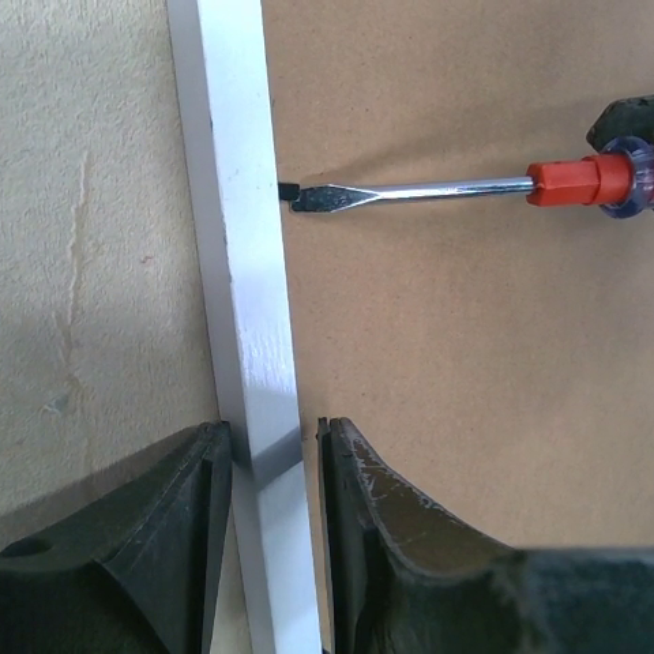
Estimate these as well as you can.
Query: how far left or right do the fingers have to go to be in line with the screwdriver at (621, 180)
Result: Right 8.6 cm.
Query: Could you estimate how far the screwdriver is from the camera?
Result: 14.4 cm.
